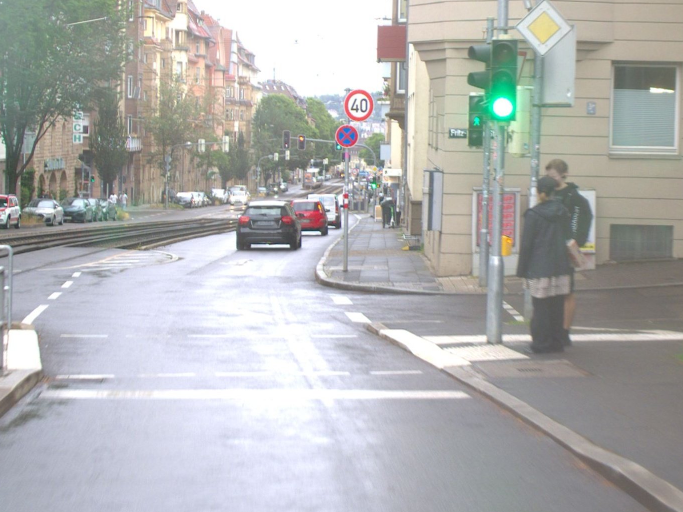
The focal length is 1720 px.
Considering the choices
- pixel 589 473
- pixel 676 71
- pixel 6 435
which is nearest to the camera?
pixel 589 473

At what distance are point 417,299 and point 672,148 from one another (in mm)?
6674

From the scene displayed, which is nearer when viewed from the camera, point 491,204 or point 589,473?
point 589,473

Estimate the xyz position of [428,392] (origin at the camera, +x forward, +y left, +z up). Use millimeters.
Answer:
(13697, -697, -1083)

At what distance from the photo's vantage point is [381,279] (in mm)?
28146

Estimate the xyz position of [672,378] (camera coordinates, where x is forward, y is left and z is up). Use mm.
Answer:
(14084, -2707, -992)

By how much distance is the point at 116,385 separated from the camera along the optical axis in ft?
45.4

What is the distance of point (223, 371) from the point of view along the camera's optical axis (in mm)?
14975

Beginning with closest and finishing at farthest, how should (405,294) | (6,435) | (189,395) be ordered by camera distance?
(6,435) < (189,395) < (405,294)

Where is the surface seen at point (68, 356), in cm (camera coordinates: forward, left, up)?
(1590, 253, -93)

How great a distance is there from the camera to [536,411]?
12264 millimetres

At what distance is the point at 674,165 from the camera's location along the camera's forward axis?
29037 millimetres

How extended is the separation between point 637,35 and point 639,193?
8.69 ft

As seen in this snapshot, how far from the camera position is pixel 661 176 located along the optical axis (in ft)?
95.3

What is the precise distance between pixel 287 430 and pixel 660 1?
752 inches

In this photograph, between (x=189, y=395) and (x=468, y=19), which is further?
(x=468, y=19)

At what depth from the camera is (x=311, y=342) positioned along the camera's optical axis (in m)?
18.1

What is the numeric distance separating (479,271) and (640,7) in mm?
5161

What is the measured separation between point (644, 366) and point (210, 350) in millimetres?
4388

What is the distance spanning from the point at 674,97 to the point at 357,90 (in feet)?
18.3

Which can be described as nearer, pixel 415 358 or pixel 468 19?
pixel 415 358

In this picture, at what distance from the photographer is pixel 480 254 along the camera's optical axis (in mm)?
29237

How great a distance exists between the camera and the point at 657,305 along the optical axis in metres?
23.9
